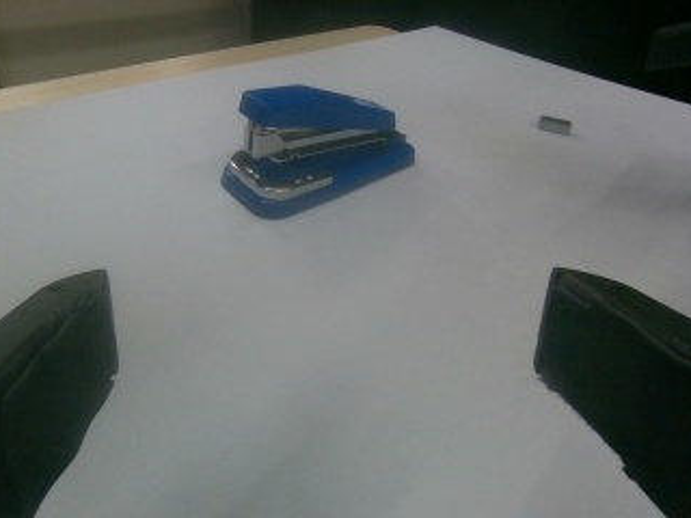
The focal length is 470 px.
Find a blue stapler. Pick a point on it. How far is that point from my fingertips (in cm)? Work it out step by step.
Where the fingertips would meet: at (316, 290), depth: about 11.4 cm
Blue stapler: at (324, 145), depth: about 28.7 cm
Ahead = object depth - fingertip depth = 28.7 - 11.4 = 17.3 cm
Right of the fingertips: about 2.0 cm
Down from the fingertips: about -7.7 cm
Distance = sqrt(ahead^2 + right^2 + down^2) = sqrt(17.3^2 + 2.0^2 + (-7.7)^2) = 19.0 cm
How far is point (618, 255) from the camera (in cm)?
26.7
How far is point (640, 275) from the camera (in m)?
0.255
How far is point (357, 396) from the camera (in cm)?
18.4
